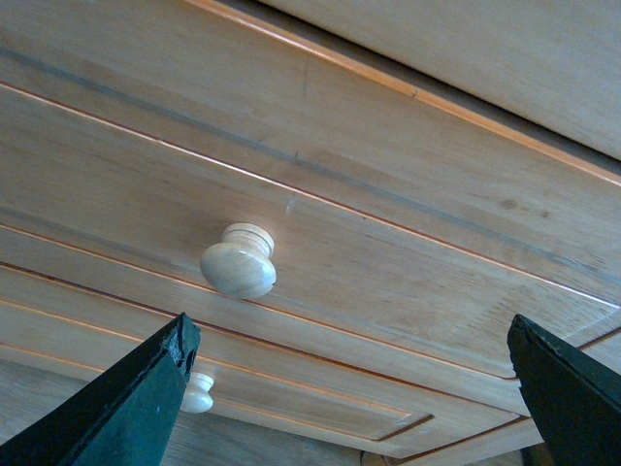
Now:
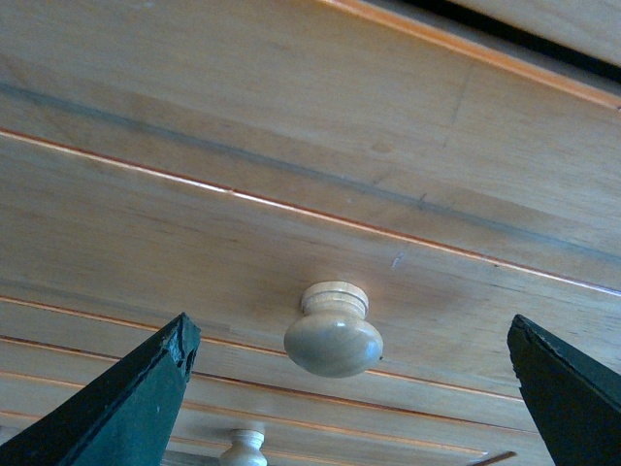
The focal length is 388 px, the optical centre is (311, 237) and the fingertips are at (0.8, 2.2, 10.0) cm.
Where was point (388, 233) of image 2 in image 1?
[278, 183]
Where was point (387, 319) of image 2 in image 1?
[292, 262]
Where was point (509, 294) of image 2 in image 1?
[381, 245]
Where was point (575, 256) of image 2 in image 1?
[423, 215]
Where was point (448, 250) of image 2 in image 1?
[326, 202]
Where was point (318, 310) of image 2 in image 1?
[227, 241]
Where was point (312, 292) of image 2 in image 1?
[228, 230]
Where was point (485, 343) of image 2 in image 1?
[374, 291]
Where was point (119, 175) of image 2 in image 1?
[80, 122]
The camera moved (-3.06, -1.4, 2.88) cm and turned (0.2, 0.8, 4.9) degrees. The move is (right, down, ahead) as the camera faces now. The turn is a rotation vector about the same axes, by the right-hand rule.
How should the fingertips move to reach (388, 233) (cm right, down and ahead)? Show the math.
Same point in image 1: (278, 183)
Lens distortion: small
Without the rotation = (278, 183) rotated by (-0.2, -0.8, -4.9) degrees = (268, 188)
Disparity in x = 268 - 388 = -120 px
Pixels from centre = 268 - 311 = -43 px
Depth = (focal length × move right - pixels from centre × move ahead) / disparity = (388 × (-3.06) - (-43) × 2.88) / (-120) = (-1187.28 - (-123.84)) / (-120) = -1063.44 / (-120) = 8.9 cm
Right of the camera = (x - centre x) × depth / focal length = (388 - 311) × 8.9 / 388 = 1.8 cm
Down from the camera = (y - centre y) × depth / focal length = (233 - 237) × 8.9 / 388 = -0.1 cm
From the fingertips = (right, down, depth) - fingertips = (1.8, -0.1, 8.9) - (0.8, 2.2, 10.0) = (1.0, -2.3, -1.1) cm
Between the fingers? no
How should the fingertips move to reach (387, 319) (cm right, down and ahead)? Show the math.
Same point in image 1: (292, 262)
Lens distortion: small
Without the rotation = (292, 262) rotated by (-0.2, -0.8, -4.9) degrees = (289, 265)
Disparity in x = 289 - 387 = -98 px
Pixels from centre = 289 - 311 = -22 px
Depth = (focal length × move right - pixels from centre × move ahead) / disparity = (388 × (-3.06) - (-22) × 2.88) / (-98) = (-1187.28 - (-63.36)) / (-98) = -1123.92 / (-98) = 11.5 cm
Right of the camera = (x - centre x) × depth / focal length = (387 - 311) × 11.5 / 388 = 2.3 cm
Down from the camera = (y - centre y) × depth / focal length = (319 - 237) × 11.5 / 388 = 2.4 cm
From the fingertips = (right, down, depth) - fingertips = (2.3, 2.4, 11.5) - (0.8, 2.2, 10.0) = (1.5, 0.2, 1.5) cm
Between the fingers? maybe
